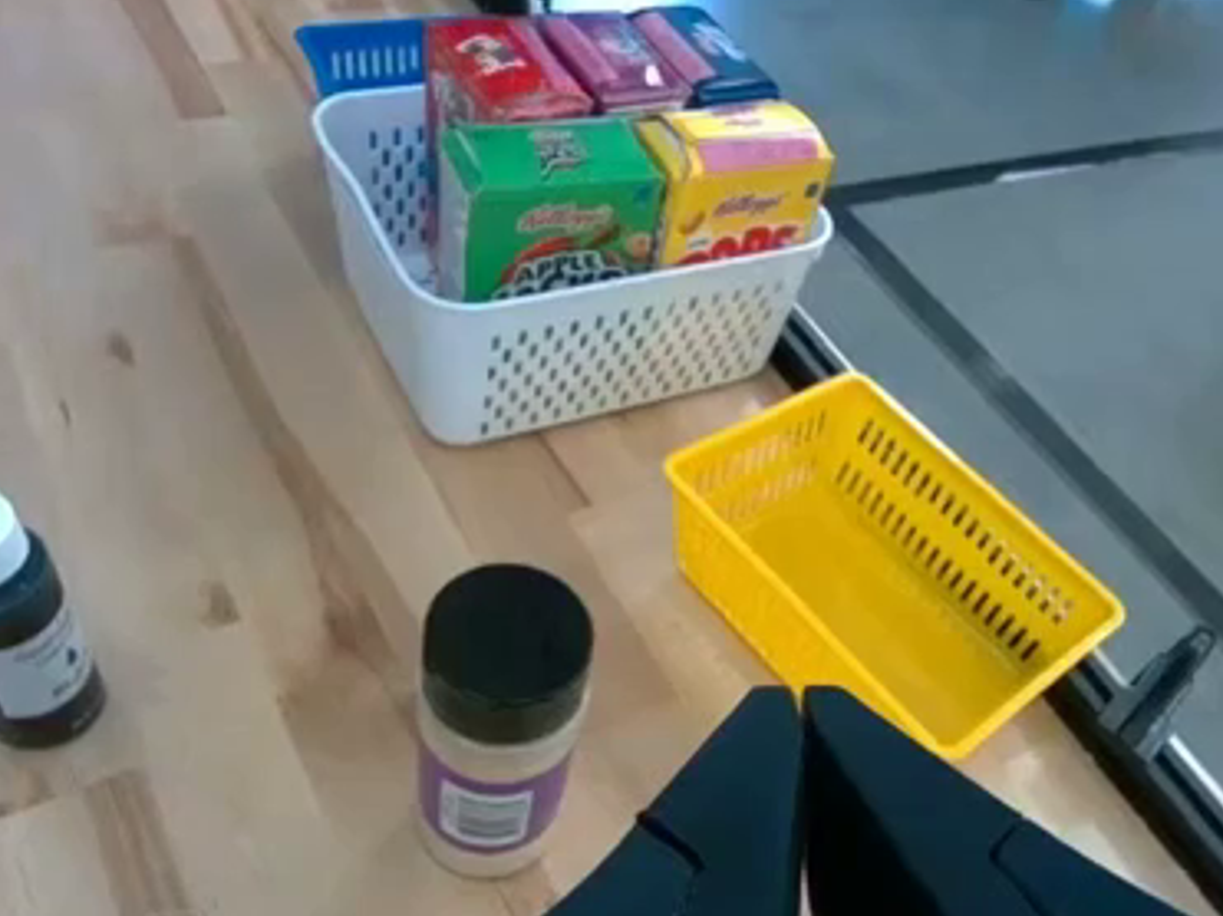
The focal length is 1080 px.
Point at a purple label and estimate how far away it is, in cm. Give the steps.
Location: (486, 815)
Opposite edges: (421, 799), (559, 805)
Span in the image = sqrt((559 - 421)^2 + (805 - 799)^2) = 138 px
Physical span: about 4.1 cm
Distance from the camera = focal length * physical span / span in the image = 1080 * 4.1 / 138 = 32.1 cm
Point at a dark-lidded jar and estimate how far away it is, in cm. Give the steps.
Location: (509, 627)
Opposite edges: (417, 713), (577, 727)
Span in the image = sqrt((577 - 417)^2 + (727 - 713)^2) = 161 px
Physical span: about 4.3 cm
Distance from the camera = focal length * physical span / span in the image = 1080 * 4.3 / 161 = 28.8 cm
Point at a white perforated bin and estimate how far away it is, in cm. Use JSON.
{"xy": [532, 364], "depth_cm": 42.5}
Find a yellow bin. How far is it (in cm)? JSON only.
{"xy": [904, 598], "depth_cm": 45.5}
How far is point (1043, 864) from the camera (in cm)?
6.9
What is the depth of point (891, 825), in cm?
7.6
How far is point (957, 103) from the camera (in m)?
2.580
